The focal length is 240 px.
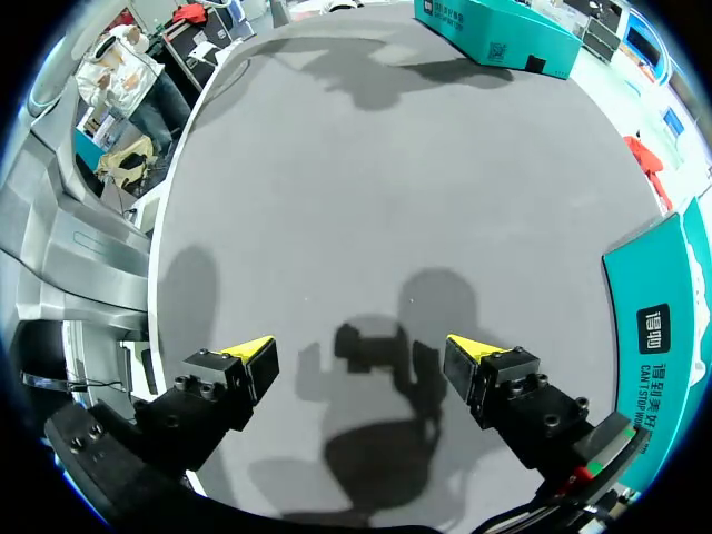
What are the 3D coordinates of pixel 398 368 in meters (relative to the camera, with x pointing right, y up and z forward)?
(0.036, -0.099, 0.190)

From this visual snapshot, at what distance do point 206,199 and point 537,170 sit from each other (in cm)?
45.7

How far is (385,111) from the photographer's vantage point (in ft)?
0.91

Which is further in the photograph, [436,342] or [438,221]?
[438,221]

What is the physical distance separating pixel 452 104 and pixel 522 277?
0.26 metres

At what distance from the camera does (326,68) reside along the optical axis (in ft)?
1.12

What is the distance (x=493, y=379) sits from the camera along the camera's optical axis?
6.1 cm

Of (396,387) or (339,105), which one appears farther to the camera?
(339,105)

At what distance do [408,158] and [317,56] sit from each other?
1.223 ft

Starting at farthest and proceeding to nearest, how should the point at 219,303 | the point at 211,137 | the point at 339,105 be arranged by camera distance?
the point at 211,137
the point at 339,105
the point at 219,303

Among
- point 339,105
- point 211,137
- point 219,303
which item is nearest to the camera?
point 219,303

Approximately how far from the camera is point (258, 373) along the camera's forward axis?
0.08 meters

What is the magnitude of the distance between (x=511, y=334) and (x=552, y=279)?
0.255 ft

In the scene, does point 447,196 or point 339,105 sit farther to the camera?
point 339,105

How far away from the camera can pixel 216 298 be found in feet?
0.78

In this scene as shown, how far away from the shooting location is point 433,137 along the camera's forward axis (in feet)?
0.84

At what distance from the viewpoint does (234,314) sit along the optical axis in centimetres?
22.8

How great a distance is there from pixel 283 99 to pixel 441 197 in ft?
1.04

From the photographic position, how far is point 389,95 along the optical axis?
0.29 meters

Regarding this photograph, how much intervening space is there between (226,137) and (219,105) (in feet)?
0.52

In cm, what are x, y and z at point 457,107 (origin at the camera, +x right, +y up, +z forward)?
(14.2, 21.4, 26.7)

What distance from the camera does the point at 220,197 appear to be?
11.04 inches

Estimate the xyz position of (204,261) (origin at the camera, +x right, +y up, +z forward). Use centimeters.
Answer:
(-19.7, -0.7, 25.5)
